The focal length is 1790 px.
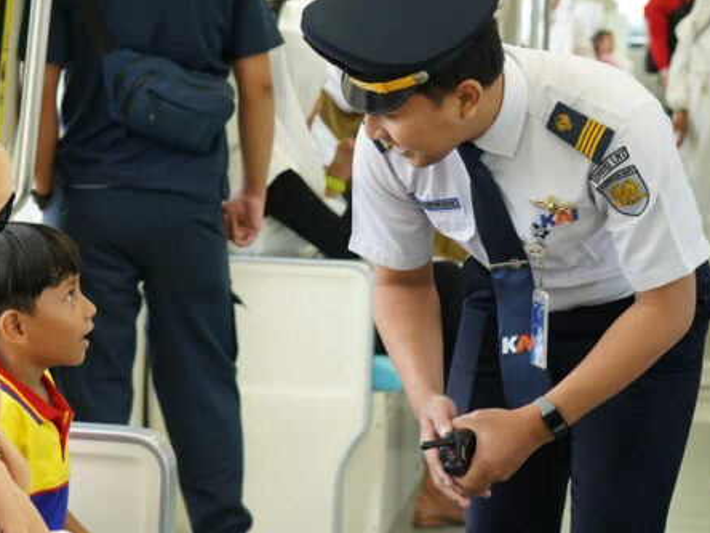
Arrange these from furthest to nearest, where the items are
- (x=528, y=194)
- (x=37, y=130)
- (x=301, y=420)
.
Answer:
(x=301, y=420) > (x=37, y=130) > (x=528, y=194)

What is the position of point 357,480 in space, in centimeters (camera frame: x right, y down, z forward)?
(1, 60, 506)

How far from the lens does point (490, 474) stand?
262 cm

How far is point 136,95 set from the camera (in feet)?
13.6

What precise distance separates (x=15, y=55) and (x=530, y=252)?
75.1 inches

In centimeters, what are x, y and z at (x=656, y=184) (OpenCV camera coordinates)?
(43, -12, 254)

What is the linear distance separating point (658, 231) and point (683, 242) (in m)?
0.05

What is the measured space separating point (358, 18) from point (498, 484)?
89 cm

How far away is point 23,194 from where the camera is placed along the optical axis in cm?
393

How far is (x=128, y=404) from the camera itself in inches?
170

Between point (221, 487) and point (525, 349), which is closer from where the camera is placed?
point (525, 349)

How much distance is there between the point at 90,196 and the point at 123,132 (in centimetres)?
18

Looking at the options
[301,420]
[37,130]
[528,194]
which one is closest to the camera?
[528,194]

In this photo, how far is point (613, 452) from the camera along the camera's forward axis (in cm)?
276

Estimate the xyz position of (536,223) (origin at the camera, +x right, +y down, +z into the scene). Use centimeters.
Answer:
(27, -6, 265)

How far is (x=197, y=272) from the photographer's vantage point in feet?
14.2

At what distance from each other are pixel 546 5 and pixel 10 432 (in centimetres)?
754

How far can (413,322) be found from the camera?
2.92 m

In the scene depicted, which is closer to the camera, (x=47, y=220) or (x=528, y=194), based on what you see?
(x=528, y=194)

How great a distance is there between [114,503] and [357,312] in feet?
6.94

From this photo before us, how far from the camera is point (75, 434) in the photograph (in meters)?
2.90

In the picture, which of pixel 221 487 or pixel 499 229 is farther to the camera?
pixel 221 487

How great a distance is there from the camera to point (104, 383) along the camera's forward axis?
424 cm
